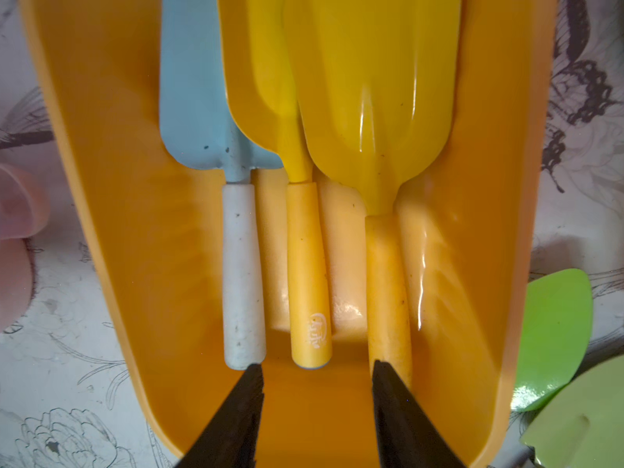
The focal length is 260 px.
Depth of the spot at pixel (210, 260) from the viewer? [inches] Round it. 7 in, roughly.
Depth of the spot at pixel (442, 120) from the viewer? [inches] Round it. 5 in, roughly.
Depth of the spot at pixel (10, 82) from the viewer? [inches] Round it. 7 in, roughly.
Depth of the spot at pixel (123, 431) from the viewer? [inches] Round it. 10 in, roughly.
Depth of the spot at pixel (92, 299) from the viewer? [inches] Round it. 8 in, roughly.
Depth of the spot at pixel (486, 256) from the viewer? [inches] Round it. 4 in, roughly.
